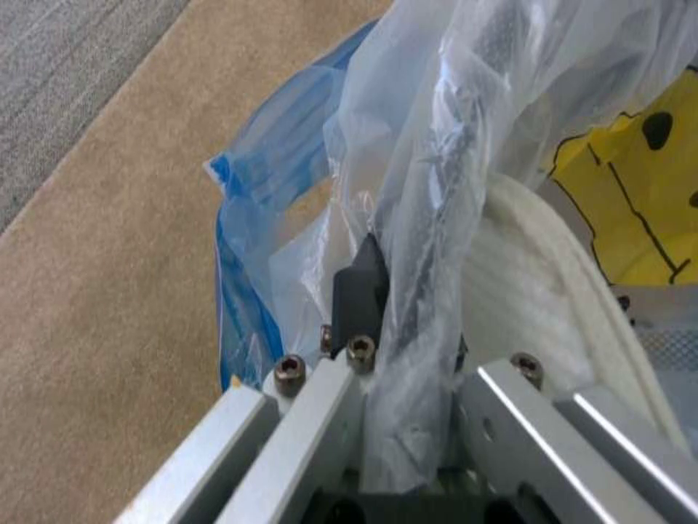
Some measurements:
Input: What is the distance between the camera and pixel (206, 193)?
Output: Pixel (206, 193) sits about 50.6 centimetres away.
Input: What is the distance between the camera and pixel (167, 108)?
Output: Pixel (167, 108) sits about 54.2 centimetres away.
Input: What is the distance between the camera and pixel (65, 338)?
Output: Pixel (65, 338) sits about 41.8 centimetres away.
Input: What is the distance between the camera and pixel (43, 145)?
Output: Pixel (43, 145) sits about 49.8 centimetres away.
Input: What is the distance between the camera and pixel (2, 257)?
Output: Pixel (2, 257) sits about 43.7 centimetres away.
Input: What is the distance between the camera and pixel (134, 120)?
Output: Pixel (134, 120) sits about 52.7 centimetres away.
